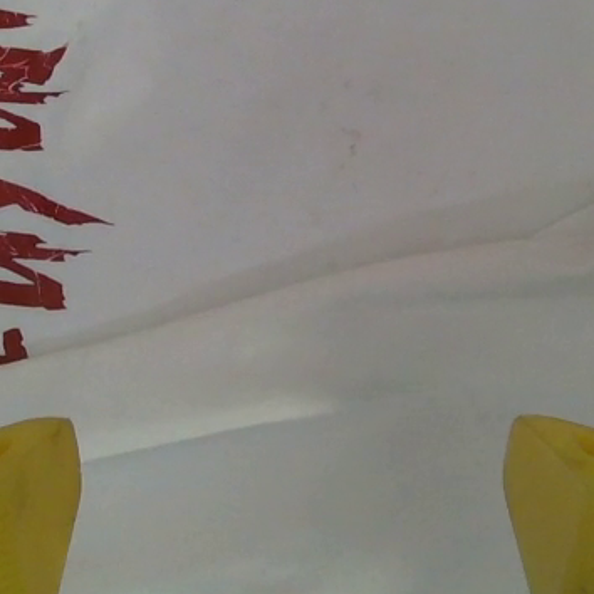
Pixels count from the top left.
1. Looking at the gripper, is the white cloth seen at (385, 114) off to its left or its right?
Right
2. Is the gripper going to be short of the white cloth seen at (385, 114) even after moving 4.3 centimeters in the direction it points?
Yes
